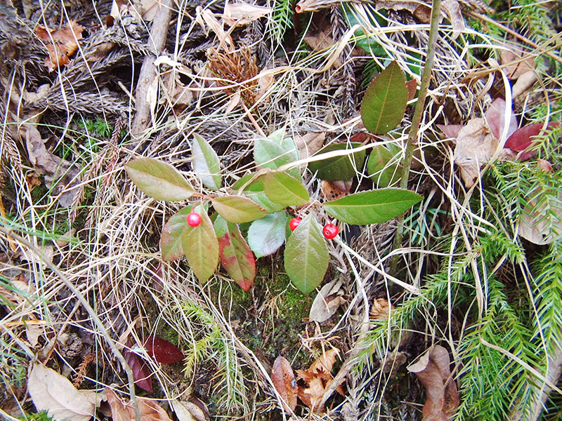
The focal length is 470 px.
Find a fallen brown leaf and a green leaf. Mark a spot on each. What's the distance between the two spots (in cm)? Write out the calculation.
Fallen brown leaf: pixel (51, 167), depth ≈ 26.6 cm
Green leaf: pixel (371, 205), depth ≈ 20.8 cm
Offset across the image ≈ 17.1 cm
Depth offset = 26.6 − 20.8 = 5.8 cm
Distance = √(offset across the image² + depth offset²) = √(17.1² + 5.8²) = 18.1 cm
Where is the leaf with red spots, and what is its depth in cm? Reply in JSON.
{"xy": [235, 253], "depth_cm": 22.7}
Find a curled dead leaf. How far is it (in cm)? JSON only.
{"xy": [284, 382], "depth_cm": 23.7}
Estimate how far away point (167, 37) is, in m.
0.269
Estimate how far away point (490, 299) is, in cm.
22.2
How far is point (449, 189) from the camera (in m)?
0.234
